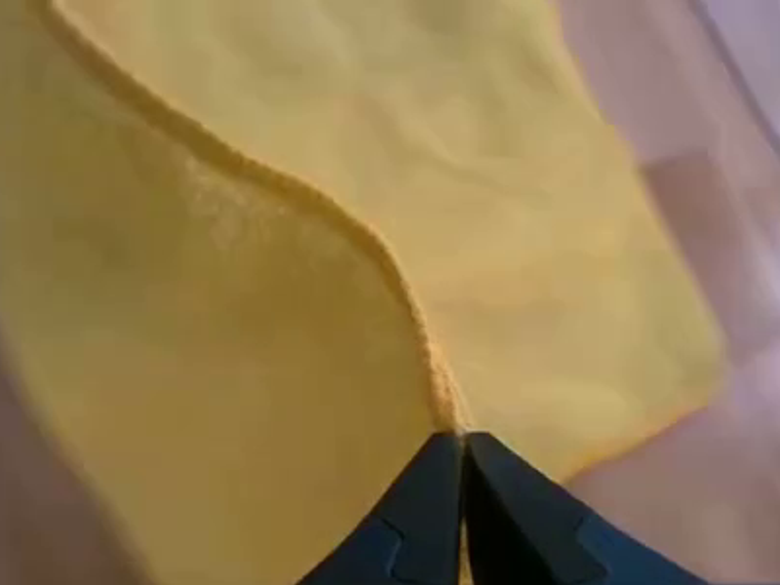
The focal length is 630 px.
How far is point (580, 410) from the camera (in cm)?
20.2
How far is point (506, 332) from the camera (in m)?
0.200
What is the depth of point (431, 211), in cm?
20.1
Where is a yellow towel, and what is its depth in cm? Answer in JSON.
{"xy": [328, 256], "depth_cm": 18.4}
